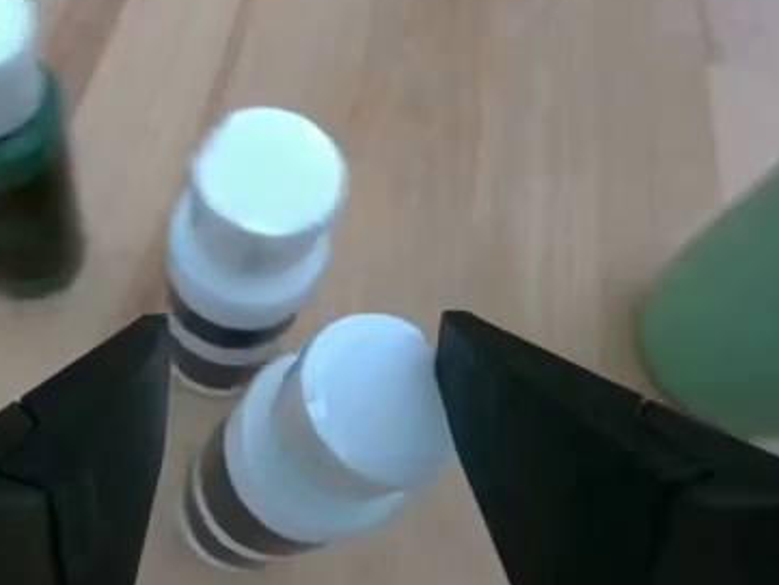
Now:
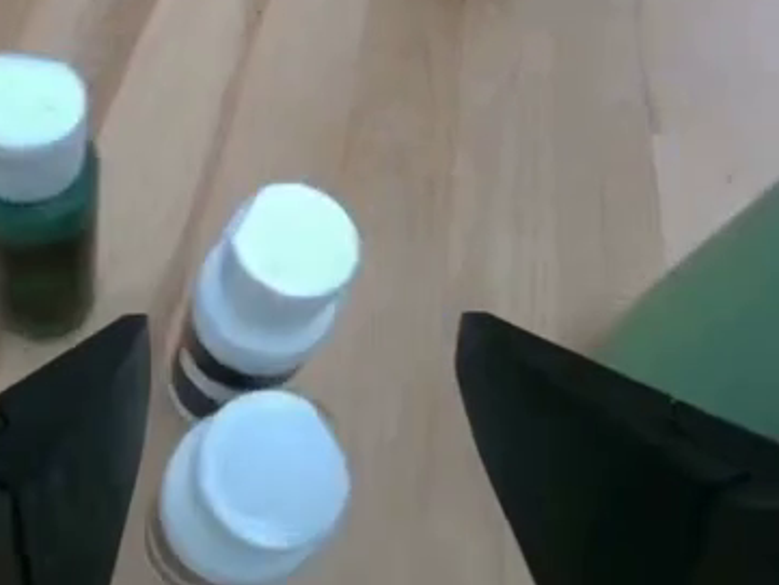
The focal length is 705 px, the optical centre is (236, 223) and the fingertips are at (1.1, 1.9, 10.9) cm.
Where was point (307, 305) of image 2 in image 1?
[288, 245]
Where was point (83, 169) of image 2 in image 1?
[41, 102]
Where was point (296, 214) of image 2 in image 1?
[271, 142]
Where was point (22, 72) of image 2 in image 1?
out of view
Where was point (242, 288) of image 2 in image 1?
[210, 226]
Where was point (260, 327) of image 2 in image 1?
[239, 274]
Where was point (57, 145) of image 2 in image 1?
[2, 73]
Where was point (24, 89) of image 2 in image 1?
out of view
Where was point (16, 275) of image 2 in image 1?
out of view
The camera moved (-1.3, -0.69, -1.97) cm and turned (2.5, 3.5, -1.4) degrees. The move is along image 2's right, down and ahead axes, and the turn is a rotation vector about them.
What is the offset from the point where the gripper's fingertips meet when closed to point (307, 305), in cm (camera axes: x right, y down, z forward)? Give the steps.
Match in image 1: (288, 245)
Lens distortion: small
Without the rotation = (288, 245) rotated by (-2.5, -3.5, 1.4) degrees = (244, 277)
Disparity in x = 244 - 307 = -63 px
Pixels from centre = 244 - 236 = 8 px
Depth = (focal length * move right - pixels from centre * move ahead) / disparity = (705 * (-1.3) - 8 * (-1.97)) / (-63) = (-916.5 - (-15.76)) / (-63) = -900.74 / (-63) = 14.3 cm
Right of the camera = (x - centre x) * depth / focal length = (307 - 236) * 14.3 / 705 = 1.4 cm
Down from the camera = (y - centre y) * depth / focal length = (305 - 223) * 14.3 / 705 = 1.7 cm
From the fingertips = (right, down, depth) - fingertips = (1.4, 1.7, 14.3) - (1.1, 1.9, 10.9) = (0.3, -0.2, 3.4) cm
Between the fingers? no
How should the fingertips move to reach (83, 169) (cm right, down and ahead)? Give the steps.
Match in image 1: (41, 102)
Lens distortion: small
Without the rotation = (41, 102) rotated by (-2.5, -3.5, 1.4) degrees = (-2, 126)
Disparity in x = -2 - 83 = -85 px
Pixels from centre = -2 - 236 = -238 px
Depth = (focal length * move right - pixels from centre * move ahead) / disparity = (705 * (-1.3) - (-238) * (-1.97)) / (-85) = (-916.5 - 468.86) / (-85) = -1385.36 / (-85) = 16.3 cm
Right of the camera = (x - centre x) * depth / focal length = (83 - 236) * 16.3 / 705 = -3.5 cm
Down from the camera = (y - centre y) * depth / focal length = (169 - 223) * 16.3 / 705 = -1.2 cm
From the fingertips = (right, down, depth) - fingertips = (-3.5, -1.2, 16.3) - (1.1, 1.9, 10.9) = (-4.6, -3.1, 5.4) cm
Between the fingers? no
